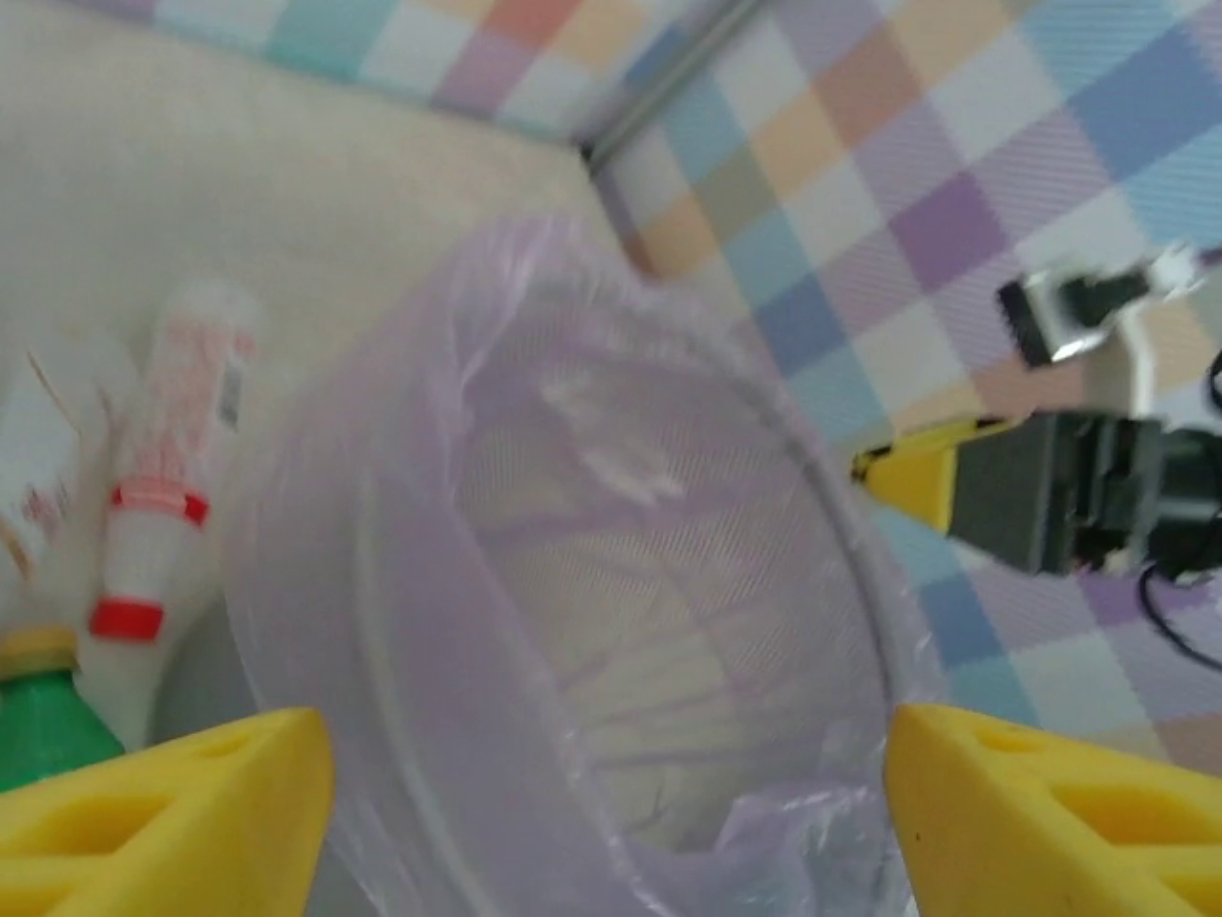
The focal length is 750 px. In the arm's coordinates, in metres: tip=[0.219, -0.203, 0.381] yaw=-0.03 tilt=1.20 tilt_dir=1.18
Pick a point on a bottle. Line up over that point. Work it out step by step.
Bottle: at (176, 449)
Where the gripper would land: (27, 910)
Gap right in the image: about -0.017 m (measured in the arm's xy plane; from this camera angle, the point appears right of the landing spot)
Gap up in the image: about 0.205 m
Image right, in the arm's axes = (cos(yaw), sin(yaw)) = (cos(-0.03), sin(-0.03)) = (1.000, -0.030)
Image up, in the arm's axes = (-sin(yaw), cos(yaw)) = (0.030, 1.000)
Move = gap right * image right + gap up * image up = -0.017 * (1.000, -0.030) + 0.205 * (0.030, 1.000) = (-0.011, 0.206) m
Goal = tip + move = (0.219, -0.203) + (-0.011, 0.206) = (0.208, 0.003) m
Distance to move = sqrt((-0.011)^2 + 0.206^2) = 0.206 m
Already lined up (within 0.02 m)? 0.206 >= 0.02, so no
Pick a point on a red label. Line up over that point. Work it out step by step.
Red label: at (167, 497)
Where the gripper would land: (27, 910)
Gap right in the image: about -0.012 m (measured in the arm's xy plane; from this camera angle, the point appears right of the landing spot)
Gap up in the image: about 0.179 m
Image right, in the arm's axes = (cos(yaw), sin(yaw)) = (cos(-0.03), sin(-0.03)) = (1.000, -0.030)
Image up, in the arm's axes = (-sin(yaw), cos(yaw)) = (0.030, 1.000)
Move = gap right * image right + gap up * image up = -0.012 * (1.000, -0.030) + 0.179 * (0.030, 1.000) = (-0.007, 0.179) m
Goal = tip + move = (0.219, -0.203) + (-0.007, 0.179) = (0.212, -0.024) m
Distance to move = sqrt((-0.007)^2 + 0.179^2) = 0.179 m
Already lined up (within 0.02 m)? 0.179 >= 0.02, so no
